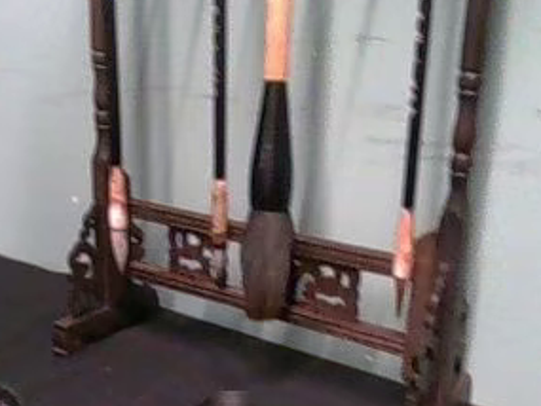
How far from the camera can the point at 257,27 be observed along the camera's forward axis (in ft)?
1.641

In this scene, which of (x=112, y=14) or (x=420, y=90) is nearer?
(x=420, y=90)

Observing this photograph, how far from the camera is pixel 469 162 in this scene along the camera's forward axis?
385 mm

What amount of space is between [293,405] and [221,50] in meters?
0.219

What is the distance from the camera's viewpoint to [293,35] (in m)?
0.486

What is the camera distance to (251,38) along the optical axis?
504 mm

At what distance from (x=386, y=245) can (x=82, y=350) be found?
0.226 metres

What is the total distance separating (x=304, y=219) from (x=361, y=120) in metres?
0.079

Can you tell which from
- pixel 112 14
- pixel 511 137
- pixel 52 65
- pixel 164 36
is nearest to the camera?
pixel 511 137

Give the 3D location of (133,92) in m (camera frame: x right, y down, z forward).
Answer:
(-0.106, -0.085, 0.574)

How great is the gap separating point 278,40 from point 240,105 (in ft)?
0.390

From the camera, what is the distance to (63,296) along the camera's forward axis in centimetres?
61.9

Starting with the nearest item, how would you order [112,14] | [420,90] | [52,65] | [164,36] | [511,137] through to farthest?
1. [420,90]
2. [511,137]
3. [112,14]
4. [164,36]
5. [52,65]

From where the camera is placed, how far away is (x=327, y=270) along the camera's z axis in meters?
0.447

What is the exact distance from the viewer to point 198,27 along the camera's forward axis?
52.7 cm

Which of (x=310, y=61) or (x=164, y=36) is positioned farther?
(x=164, y=36)

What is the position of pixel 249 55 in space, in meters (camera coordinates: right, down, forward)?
(-0.015, -0.097, 0.508)

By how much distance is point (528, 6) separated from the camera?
407 mm

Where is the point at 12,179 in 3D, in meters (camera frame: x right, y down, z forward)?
(-0.244, -0.023, 0.691)

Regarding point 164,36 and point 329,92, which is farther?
point 164,36

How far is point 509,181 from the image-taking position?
43.1 cm

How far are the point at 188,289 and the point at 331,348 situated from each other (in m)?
0.108

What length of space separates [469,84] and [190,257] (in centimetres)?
21.6
